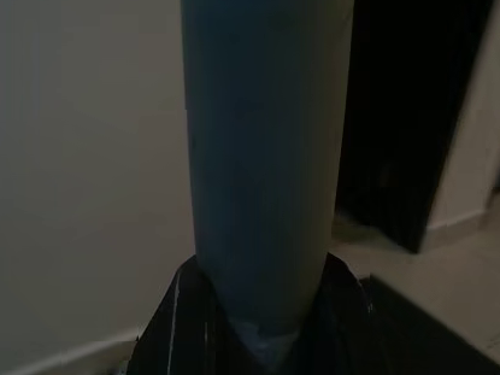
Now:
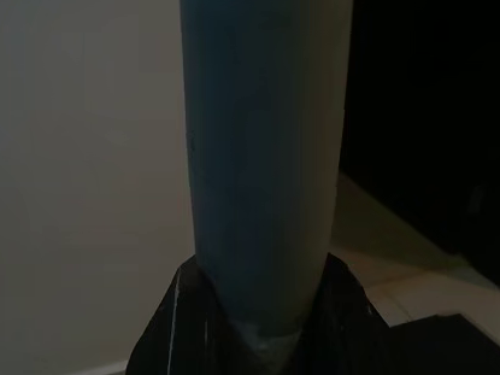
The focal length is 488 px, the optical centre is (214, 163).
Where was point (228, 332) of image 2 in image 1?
on the gripper
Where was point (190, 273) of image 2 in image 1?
on the gripper
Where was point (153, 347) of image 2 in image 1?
on the gripper
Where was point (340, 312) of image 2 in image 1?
on the gripper
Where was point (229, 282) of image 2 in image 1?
on the gripper
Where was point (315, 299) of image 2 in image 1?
on the gripper
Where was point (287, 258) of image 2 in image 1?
on the gripper
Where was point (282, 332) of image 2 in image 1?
on the gripper
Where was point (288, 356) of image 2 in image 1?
on the gripper
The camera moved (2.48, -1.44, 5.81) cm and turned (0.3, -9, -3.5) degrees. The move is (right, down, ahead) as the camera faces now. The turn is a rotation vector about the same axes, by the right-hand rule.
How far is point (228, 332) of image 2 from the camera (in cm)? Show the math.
Match in image 1: it moves with the camera, so can't triangulate
Depth by eye ≈ 8.0 cm
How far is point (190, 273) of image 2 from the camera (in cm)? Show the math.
Match in image 1: it moves with the camera, so can't triangulate
Depth by eye ≈ 8.1 cm
